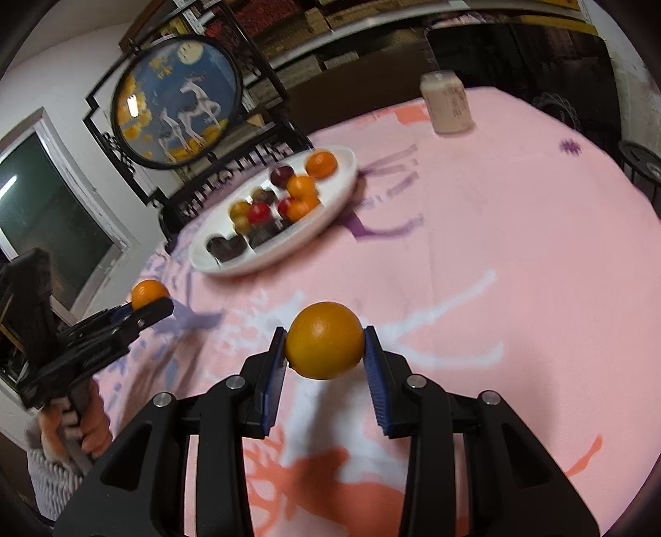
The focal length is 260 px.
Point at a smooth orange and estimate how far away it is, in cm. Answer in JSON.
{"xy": [324, 343], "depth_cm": 10.5}
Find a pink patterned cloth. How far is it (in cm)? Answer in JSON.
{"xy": [499, 254], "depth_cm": 15.0}
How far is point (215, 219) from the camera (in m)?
0.383
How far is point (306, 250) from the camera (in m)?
0.257
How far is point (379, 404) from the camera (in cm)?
7.7
